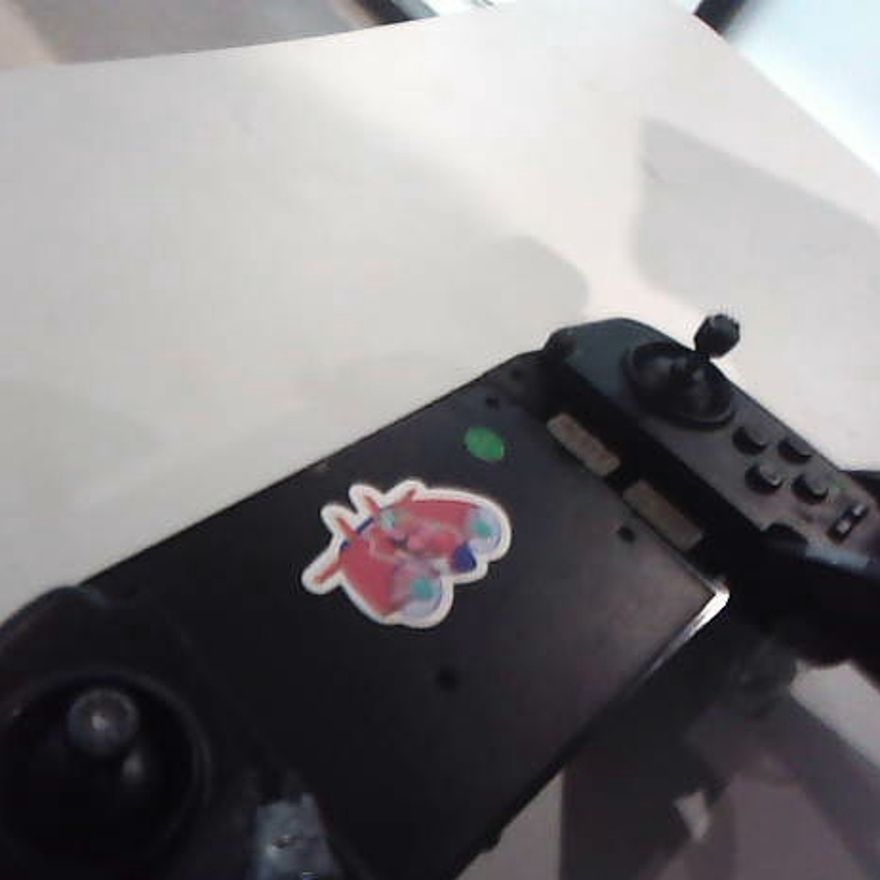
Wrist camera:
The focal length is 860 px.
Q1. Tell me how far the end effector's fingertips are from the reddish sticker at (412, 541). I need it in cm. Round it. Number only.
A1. 9

